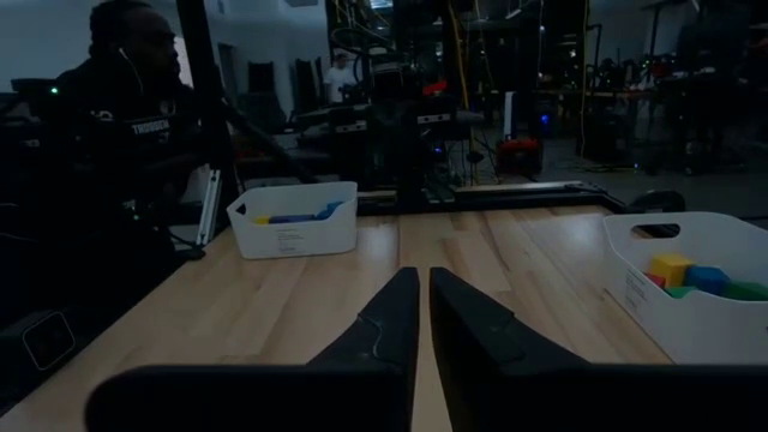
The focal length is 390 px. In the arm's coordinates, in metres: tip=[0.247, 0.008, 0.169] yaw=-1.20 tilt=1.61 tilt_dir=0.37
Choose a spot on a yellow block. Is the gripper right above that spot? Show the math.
Yellow block: pixel (670, 264)
Spot straight below the gripper: below the image
Offset right in the image ~ 0.288 m
Offset up in the image ~ 0.290 m
Image right, in the arm's axes = (cos(yaw), sin(yaw)) = (cos(-1.20), sin(-1.20)) = (0.362, -0.932)
Image up, in the arm's axes = (-sin(yaw), cos(yaw)) = (0.932, 0.362)
Move = offset right * image right + offset up * image up = 0.288 * (0.362, -0.932) + 0.290 * (0.932, 0.362) = (0.375, -0.163) m
Goal = tip + move = (0.247, 0.008) + (0.375, -0.163) = (0.622, -0.155) m
Length of the move = sqrt(0.375**2 + (-0.163)**2) = 0.409 m
Lined up (within 0.02 m)? 0.409 >= 0.02, so no
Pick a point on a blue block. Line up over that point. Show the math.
Blue block: pixel (705, 277)
Spot straight below the gripper: below the image
Offset right in the image ~ 0.307 m
Offset up in the image ~ 0.266 m
Image right, in the arm's axes = (cos(yaw), sin(yaw)) = (cos(-1.20), sin(-1.20)) = (0.362, -0.932)
Image up, in the arm's axes = (-sin(yaw), cos(yaw)) = (0.932, 0.362)
Move = offset right * image right + offset up * image up = 0.307 * (0.362, -0.932) + 0.266 * (0.932, 0.362) = (0.359, -0.190) m
Goal = tip + move = (0.247, 0.008) + (0.359, -0.190) = (0.606, -0.182) m
Length of the move = sqrt(0.359**2 + (-0.190)**2) = 0.406 m
Lined up to begin with (within 0.02 m)? 0.406 >= 0.02, so no
